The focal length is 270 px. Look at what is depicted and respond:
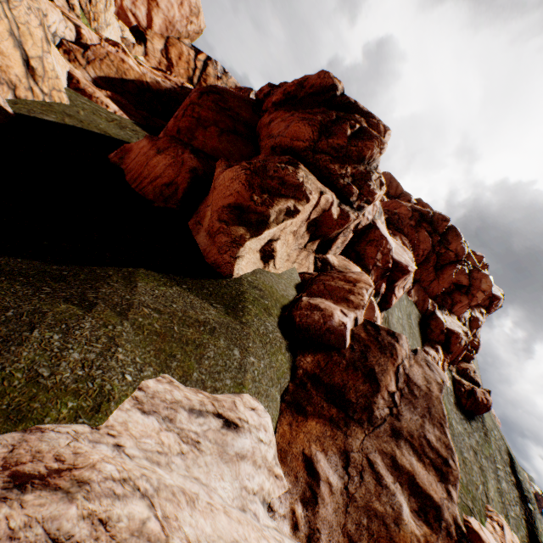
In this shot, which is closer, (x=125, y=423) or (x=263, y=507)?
(x=125, y=423)

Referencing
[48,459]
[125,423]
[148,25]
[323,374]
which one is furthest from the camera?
[148,25]

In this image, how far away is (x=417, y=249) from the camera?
134 feet

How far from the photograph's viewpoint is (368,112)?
10383mm

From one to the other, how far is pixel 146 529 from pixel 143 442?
0.83 meters

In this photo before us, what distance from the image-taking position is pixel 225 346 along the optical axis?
410cm

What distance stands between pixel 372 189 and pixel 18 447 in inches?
404

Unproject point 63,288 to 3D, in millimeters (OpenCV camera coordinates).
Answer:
(-3042, 242, 3965)

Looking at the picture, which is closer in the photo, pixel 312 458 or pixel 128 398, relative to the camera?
pixel 128 398

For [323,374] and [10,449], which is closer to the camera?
[10,449]

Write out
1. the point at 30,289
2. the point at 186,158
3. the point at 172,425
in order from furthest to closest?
the point at 186,158 > the point at 30,289 > the point at 172,425

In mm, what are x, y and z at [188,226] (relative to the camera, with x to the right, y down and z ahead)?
(-2597, -1425, 8523)

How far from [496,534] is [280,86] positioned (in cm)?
5046

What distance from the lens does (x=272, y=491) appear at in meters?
3.22

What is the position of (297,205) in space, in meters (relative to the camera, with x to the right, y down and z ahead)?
(0.70, -1.78, 7.35)

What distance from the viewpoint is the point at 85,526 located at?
172 cm

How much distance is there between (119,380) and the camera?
116 inches

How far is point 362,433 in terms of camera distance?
174 inches

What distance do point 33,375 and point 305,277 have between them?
22.3 ft

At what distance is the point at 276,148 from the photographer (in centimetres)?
928

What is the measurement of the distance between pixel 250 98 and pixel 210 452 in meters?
15.4

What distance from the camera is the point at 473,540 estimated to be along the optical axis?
28.4 metres

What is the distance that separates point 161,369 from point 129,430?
86cm
